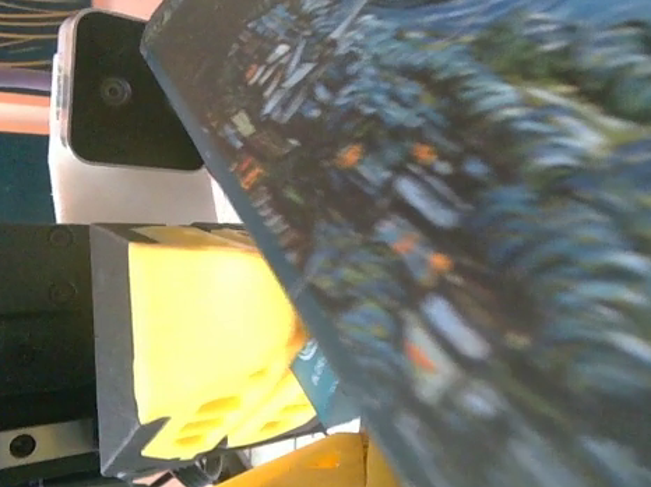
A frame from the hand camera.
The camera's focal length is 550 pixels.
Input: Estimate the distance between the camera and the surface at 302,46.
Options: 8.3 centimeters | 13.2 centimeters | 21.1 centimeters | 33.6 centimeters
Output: 8.3 centimeters
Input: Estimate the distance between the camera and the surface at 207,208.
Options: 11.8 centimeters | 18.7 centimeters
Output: 18.7 centimeters
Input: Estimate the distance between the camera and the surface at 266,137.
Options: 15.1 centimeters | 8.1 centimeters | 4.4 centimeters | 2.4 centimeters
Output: 8.1 centimeters
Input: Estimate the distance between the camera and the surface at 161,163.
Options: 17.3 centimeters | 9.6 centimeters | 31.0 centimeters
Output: 17.3 centimeters
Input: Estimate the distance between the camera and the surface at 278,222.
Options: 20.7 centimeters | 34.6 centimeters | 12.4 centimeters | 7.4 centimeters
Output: 7.4 centimeters
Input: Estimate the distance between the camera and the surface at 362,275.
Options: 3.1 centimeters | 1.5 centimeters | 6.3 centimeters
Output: 6.3 centimeters
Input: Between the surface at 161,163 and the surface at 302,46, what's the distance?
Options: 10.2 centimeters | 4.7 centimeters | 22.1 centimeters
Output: 10.2 centimeters
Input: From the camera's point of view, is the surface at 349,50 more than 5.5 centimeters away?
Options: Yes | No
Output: Yes
